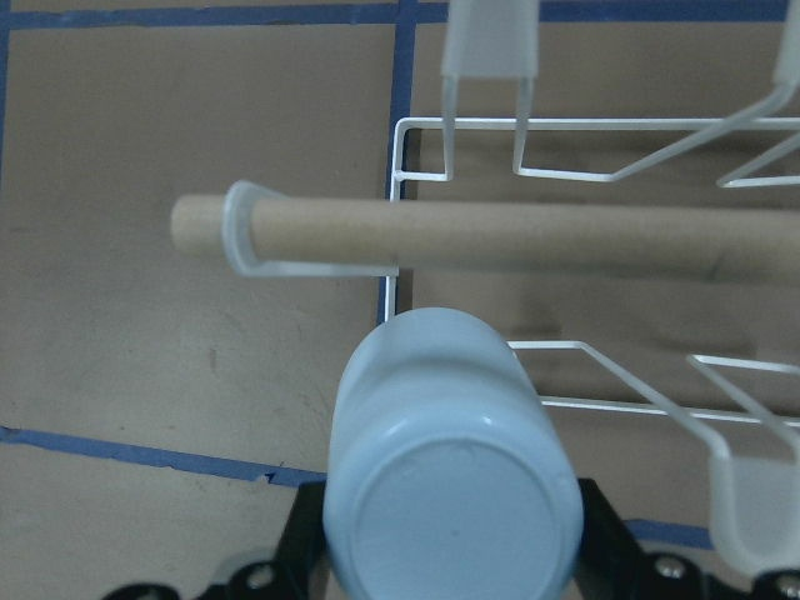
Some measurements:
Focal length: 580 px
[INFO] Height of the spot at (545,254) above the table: 17 cm
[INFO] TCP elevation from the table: 13 cm
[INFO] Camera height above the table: 28 cm
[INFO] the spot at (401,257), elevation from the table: 17 cm
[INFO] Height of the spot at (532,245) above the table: 17 cm
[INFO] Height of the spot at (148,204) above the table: 0 cm
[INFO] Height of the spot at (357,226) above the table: 17 cm
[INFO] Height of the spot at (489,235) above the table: 17 cm
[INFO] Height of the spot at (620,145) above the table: 0 cm
